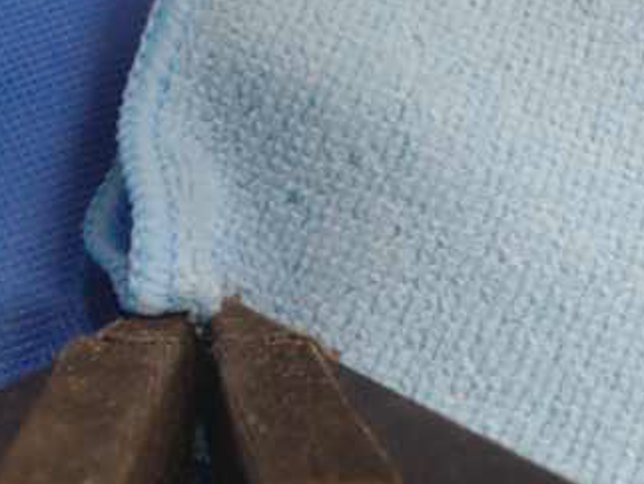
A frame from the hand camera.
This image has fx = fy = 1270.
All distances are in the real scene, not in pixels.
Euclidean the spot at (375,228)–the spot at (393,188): 0.6 cm
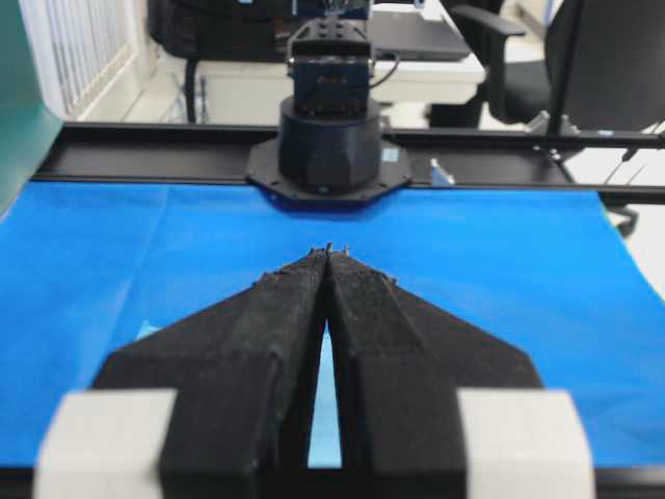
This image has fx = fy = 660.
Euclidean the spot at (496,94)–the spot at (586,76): 21.7 cm
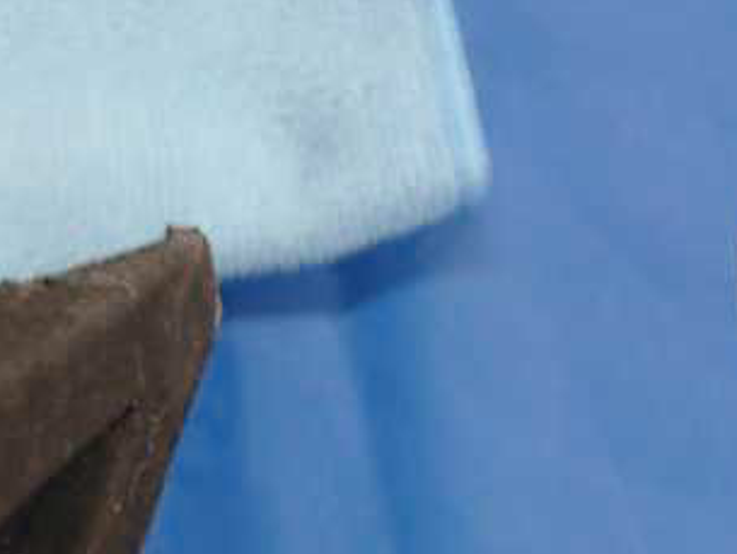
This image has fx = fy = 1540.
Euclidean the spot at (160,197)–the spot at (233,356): 3.0 cm
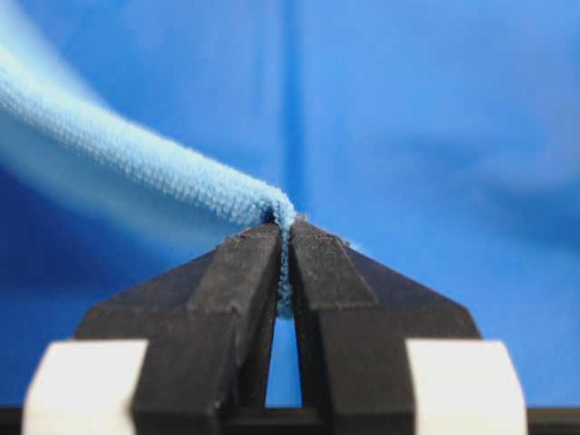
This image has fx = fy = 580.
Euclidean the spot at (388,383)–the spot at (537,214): 35.0 cm
